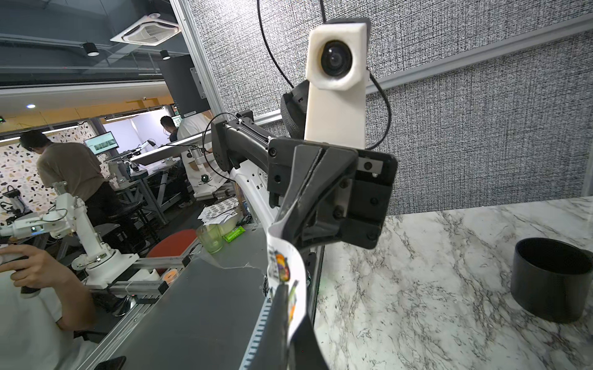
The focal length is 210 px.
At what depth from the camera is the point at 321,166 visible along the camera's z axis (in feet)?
0.44

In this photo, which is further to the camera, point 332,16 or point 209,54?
point 209,54

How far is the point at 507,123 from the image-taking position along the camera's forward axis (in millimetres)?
581

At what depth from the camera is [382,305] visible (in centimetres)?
45.4

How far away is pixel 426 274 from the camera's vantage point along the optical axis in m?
0.49

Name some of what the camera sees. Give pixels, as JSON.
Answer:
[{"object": "black cup", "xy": [554, 279]}]

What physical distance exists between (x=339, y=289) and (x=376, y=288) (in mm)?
87

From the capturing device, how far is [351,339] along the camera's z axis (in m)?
0.41

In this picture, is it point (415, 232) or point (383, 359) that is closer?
point (383, 359)

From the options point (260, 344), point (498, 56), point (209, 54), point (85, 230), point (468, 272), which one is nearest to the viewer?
point (260, 344)

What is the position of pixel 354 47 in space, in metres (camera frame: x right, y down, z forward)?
(0.038, -0.071, 0.119)

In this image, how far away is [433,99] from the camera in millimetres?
607

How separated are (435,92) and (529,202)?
387mm

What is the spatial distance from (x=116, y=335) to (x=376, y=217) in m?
0.82

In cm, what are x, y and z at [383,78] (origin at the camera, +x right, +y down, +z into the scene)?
(27.9, -27.7, 60.9)

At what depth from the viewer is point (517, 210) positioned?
0.57 m

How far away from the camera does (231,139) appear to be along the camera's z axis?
41.7cm

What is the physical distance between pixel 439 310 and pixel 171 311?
2.259 feet
